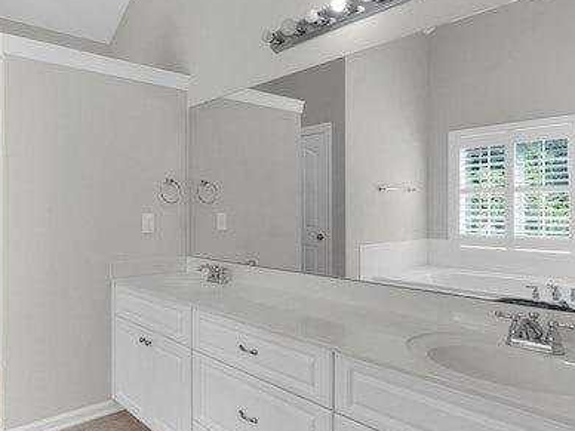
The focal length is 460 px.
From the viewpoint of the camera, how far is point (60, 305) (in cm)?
242

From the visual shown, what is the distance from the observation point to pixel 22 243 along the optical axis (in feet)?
7.48

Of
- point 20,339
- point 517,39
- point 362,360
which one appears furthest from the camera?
point 20,339

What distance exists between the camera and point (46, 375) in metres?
2.38

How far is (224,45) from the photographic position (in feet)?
8.57

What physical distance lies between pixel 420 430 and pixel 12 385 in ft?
6.79

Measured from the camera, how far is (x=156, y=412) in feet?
7.21

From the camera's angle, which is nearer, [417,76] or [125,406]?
[417,76]

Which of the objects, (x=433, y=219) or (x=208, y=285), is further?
(x=208, y=285)

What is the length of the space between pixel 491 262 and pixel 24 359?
2.24 m

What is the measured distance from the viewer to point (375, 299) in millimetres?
1896

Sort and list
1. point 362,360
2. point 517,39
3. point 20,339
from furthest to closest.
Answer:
point 20,339 → point 517,39 → point 362,360

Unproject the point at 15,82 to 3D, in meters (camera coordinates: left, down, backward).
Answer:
(1.37, -0.67, -2.22)

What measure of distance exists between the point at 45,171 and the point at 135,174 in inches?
20.0

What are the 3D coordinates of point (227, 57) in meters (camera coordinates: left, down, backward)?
(0.34, -0.89, -2.60)

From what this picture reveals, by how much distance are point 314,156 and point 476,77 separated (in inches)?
29.5

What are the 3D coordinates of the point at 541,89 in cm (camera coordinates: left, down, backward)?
(-79, -39, -153)

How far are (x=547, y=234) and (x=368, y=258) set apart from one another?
2.09 ft

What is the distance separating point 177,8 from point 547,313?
8.80 feet

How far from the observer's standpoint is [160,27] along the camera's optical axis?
3139 millimetres

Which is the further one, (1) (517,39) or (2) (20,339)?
(2) (20,339)

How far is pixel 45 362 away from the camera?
7.81 feet

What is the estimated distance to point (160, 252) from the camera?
281cm
